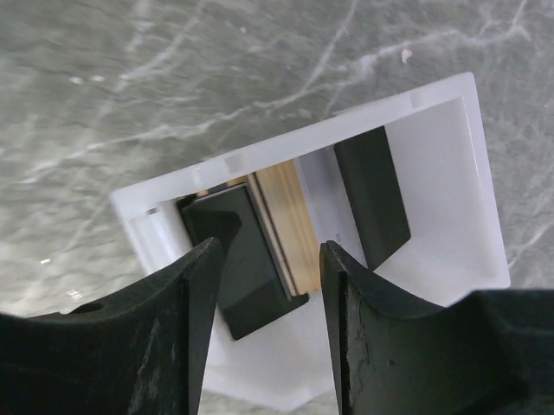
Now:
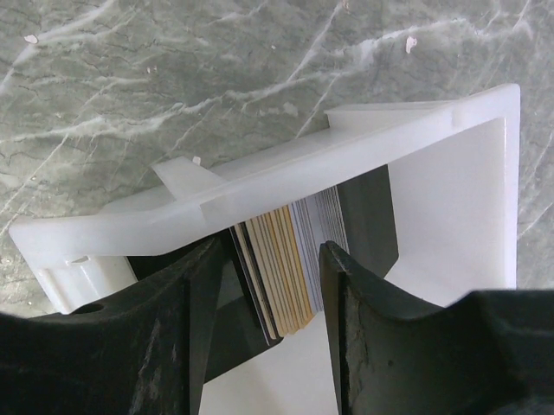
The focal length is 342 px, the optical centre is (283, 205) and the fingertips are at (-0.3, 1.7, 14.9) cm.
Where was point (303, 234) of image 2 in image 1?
[313, 203]
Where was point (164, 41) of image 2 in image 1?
[208, 69]
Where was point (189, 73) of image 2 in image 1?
[226, 91]
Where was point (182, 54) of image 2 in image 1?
[221, 78]
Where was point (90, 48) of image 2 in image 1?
[159, 79]
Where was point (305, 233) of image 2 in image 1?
[314, 203]
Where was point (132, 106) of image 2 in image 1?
[186, 116]
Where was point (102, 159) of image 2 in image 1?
[167, 155]
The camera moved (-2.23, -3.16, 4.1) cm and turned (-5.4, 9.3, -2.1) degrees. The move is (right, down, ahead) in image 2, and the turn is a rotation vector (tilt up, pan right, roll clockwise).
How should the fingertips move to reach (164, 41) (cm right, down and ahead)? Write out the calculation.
Match in image 1: (208, 69)
Lens distortion: small
With the camera's turn undone = (208, 69) rotated by (5.4, -9.3, 2.1) degrees = (148, 18)
Parallax in y = 18 - 41 = -23 px
Pixels from centre = 18 - 205 = -187 px
Depth = (focal length * move down - pixels from centre * move ahead) / parallax = (342 * (-3.16) - (-187) * 4.1) / (-23) = (-1080.72 - (-766.7)) / (-23) = -314.02 / (-23) = 13.7 cm
Right of the camera = (x - centre x) * depth / focal length = (164 - 283) * 13.7 / 342 = -4.8 cm
Down from the camera = (y - centre y) * depth / focal length = (41 - 205) * 13.7 / 342 = -6.6 cm
Offset = (right, down, depth) - fingertips = (-4.8, -6.6, 13.7) - (-0.3, 1.7, 14.9) = (-4.5, -8.3, -1.2) cm
Between the fingers? no
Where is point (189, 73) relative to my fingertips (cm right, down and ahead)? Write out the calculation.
Match in image 1: (226, 91)
Lens distortion: small
With the camera's turn undone = (226, 91) rotated by (5.4, -9.3, 2.1) degrees = (169, 45)
Parallax in y = 45 - 73 = -28 px
Pixels from centre = 45 - 205 = -160 px
Depth = (focal length * move down - pixels from centre * move ahead) / parallax = (342 * (-3.16) - (-160) * 4.1) / (-28) = (-1080.72 - (-656)) / (-28) = -424.72 / (-28) = 15.2 cm
Right of the camera = (x - centre x) * depth / focal length = (189 - 283) * 15.2 / 342 = -4.2 cm
Down from the camera = (y - centre y) * depth / focal length = (73 - 205) * 15.2 / 342 = -5.9 cm
Offset = (right, down, depth) - fingertips = (-4.2, -5.9, 15.2) - (-0.3, 1.7, 14.9) = (-3.9, -7.6, 0.3) cm
Between the fingers? no
